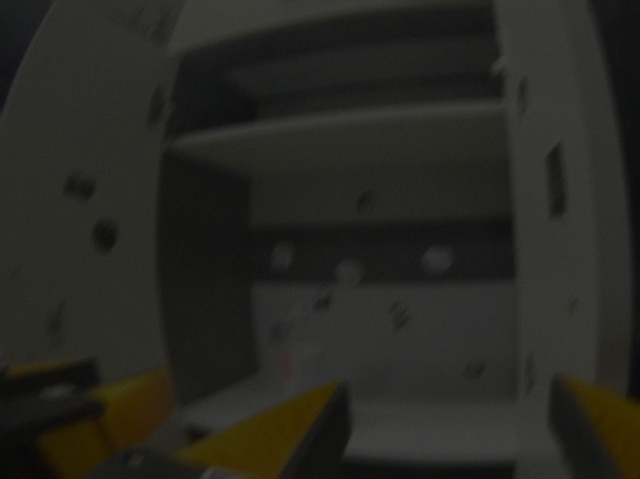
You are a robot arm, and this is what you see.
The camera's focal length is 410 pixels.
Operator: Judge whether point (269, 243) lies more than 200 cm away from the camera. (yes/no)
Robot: no
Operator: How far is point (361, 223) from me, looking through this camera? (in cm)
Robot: 74.2
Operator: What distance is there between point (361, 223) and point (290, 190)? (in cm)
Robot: 16.7
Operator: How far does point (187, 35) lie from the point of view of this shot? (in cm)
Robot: 52.0
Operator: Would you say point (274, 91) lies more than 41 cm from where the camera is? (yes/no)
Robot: yes
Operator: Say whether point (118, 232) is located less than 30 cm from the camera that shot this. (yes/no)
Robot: no
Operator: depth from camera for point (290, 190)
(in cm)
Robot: 79.4
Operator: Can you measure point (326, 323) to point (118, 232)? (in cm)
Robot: 45.0
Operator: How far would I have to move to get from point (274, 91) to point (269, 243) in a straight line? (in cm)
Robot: 33.9
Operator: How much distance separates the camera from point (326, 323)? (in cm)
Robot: 77.0
